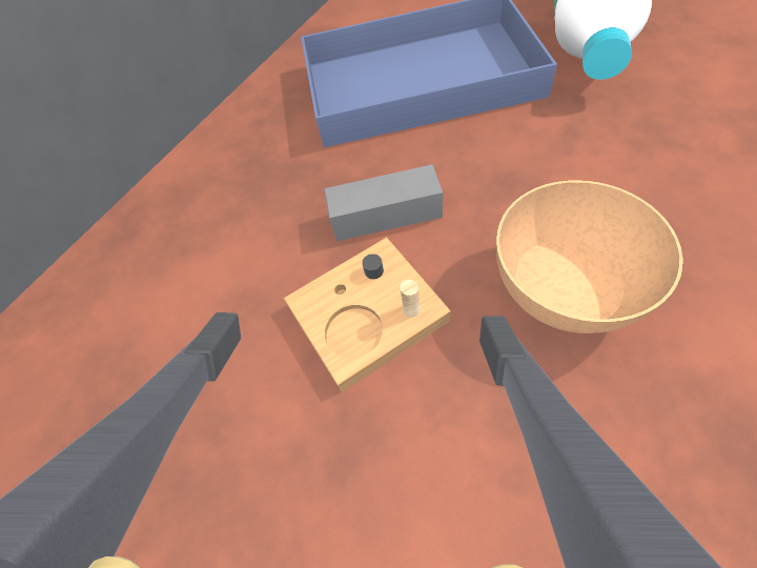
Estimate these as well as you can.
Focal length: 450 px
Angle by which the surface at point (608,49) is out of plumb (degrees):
0
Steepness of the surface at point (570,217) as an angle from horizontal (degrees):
63
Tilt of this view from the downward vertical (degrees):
32
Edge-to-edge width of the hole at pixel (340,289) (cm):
0.7
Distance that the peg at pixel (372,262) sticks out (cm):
0.9
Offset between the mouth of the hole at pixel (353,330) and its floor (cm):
0.4
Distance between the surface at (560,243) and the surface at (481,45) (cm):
21.6
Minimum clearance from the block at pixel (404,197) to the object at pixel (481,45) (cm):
6.7
